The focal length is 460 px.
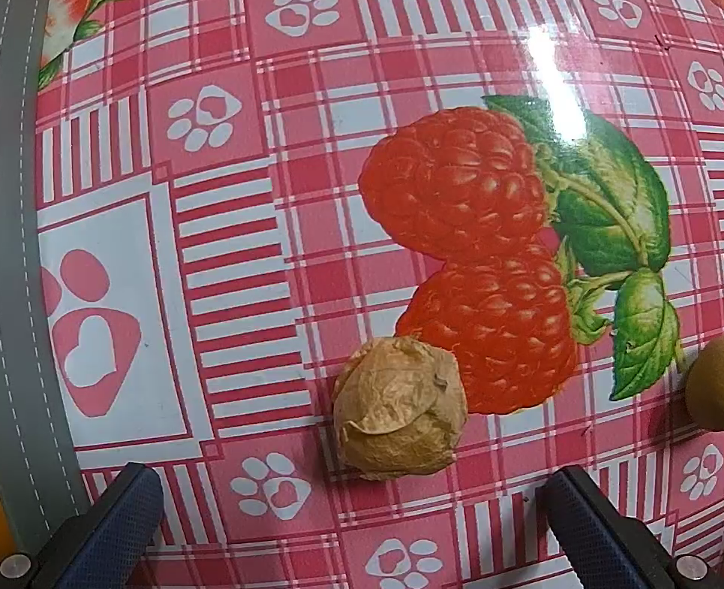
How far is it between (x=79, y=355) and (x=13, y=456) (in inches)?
1.36

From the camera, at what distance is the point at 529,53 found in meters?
0.11

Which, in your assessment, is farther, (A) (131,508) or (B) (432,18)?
(B) (432,18)

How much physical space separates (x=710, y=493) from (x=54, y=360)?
0.20 metres

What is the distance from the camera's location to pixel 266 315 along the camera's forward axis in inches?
4.21

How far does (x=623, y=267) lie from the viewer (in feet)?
0.36

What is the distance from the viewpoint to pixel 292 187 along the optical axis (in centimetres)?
10.8

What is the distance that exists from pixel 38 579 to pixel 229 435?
0.06 m

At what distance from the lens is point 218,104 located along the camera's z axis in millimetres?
108

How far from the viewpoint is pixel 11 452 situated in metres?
0.08

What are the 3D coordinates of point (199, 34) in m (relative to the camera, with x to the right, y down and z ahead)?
(-0.044, -0.073, 0.108)

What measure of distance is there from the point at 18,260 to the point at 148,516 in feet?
0.24

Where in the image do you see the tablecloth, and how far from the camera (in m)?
(215, 241), 0.107 m

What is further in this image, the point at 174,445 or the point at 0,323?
the point at 174,445

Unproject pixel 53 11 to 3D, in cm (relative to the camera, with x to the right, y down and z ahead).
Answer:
(-10.1, -9.7, 10.7)

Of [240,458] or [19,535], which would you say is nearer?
[19,535]

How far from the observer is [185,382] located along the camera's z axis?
106 mm

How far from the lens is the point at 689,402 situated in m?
0.10
